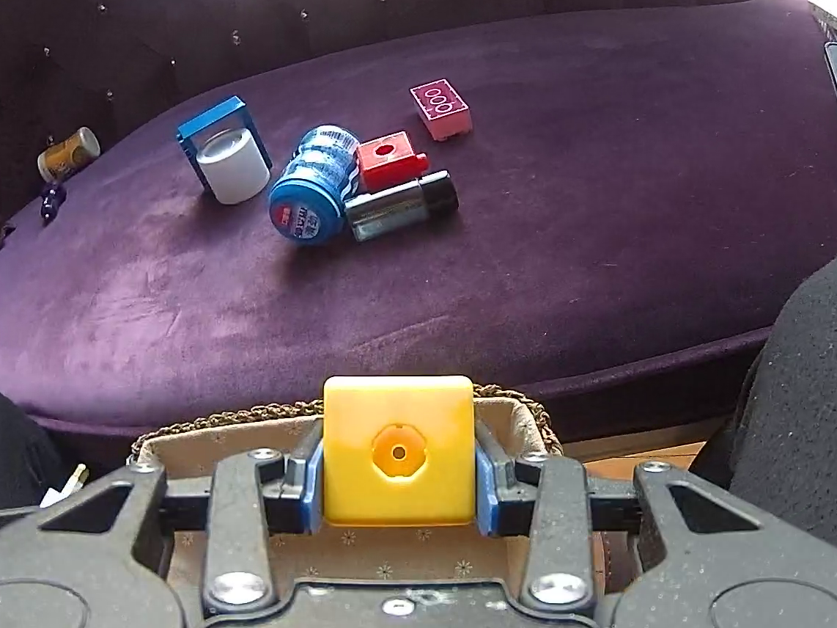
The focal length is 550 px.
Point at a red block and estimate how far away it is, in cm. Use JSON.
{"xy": [388, 161], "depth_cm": 33.0}
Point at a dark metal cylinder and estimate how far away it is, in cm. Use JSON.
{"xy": [398, 206], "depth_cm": 32.5}
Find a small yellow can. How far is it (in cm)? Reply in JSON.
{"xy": [67, 152], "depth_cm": 59.3}
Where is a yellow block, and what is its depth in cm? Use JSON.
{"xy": [398, 452], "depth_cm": 10.9}
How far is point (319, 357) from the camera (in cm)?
29.3
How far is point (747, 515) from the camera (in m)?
0.066
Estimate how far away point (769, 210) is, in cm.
27.4
